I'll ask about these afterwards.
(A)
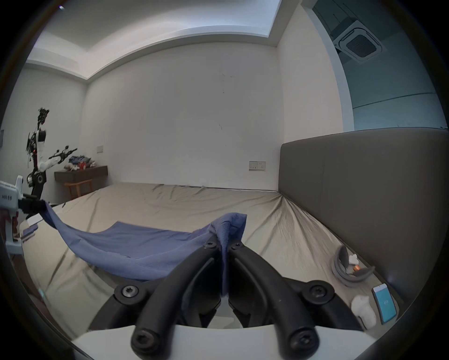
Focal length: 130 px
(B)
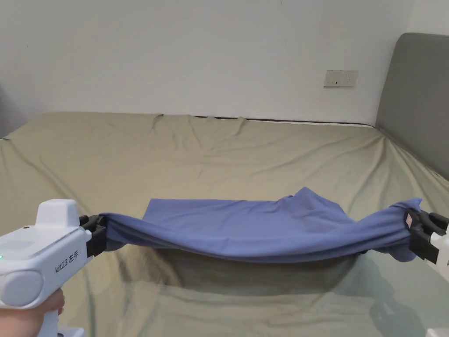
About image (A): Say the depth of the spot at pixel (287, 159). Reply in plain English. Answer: The depth is 1102 mm.
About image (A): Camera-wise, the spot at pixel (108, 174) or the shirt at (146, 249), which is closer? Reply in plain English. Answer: It's the shirt at (146, 249).
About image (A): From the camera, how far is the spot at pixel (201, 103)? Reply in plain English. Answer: It's 1241 mm away.
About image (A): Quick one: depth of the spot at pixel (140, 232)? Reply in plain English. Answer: Roughly 506 mm from the viewpoint.
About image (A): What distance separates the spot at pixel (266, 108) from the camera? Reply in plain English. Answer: Maybe 1223 mm.
